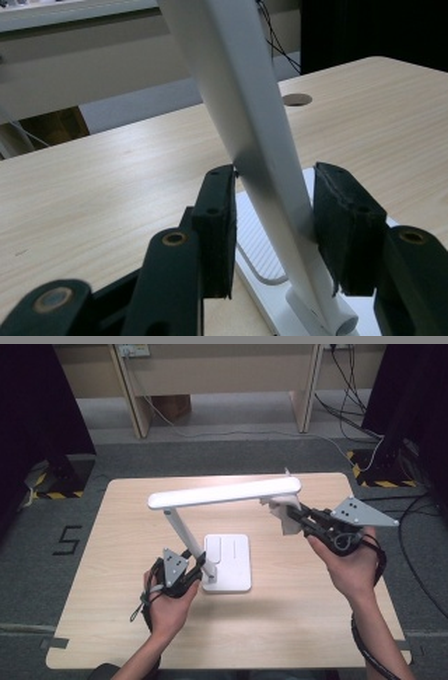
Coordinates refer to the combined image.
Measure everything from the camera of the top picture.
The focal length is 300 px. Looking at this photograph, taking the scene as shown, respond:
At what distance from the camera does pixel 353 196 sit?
0.256ft

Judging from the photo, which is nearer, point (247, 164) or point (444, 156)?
point (247, 164)

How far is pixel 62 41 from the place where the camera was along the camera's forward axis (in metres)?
1.36

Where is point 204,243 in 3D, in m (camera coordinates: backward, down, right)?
(-0.075, 0.018, -0.004)

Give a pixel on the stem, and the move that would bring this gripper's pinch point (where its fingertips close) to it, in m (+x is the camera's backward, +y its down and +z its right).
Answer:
(255,126), offset (0.038, -0.018, -0.012)

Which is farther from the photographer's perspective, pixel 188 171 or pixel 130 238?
pixel 188 171

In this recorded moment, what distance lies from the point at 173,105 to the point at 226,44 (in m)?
2.24

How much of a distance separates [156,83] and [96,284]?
1464 mm

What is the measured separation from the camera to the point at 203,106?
48.0cm

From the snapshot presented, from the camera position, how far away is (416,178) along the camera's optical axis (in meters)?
0.27

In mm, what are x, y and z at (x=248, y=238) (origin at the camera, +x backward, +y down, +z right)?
(-221, 51, 18)

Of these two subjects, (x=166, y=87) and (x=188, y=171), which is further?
(x=166, y=87)

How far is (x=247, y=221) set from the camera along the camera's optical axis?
0.23 meters

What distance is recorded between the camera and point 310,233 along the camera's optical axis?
9.5 centimetres

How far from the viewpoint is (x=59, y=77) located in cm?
142.4

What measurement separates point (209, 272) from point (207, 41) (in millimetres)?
55

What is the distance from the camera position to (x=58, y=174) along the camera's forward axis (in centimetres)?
37.6

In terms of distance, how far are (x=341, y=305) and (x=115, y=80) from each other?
61.51 inches
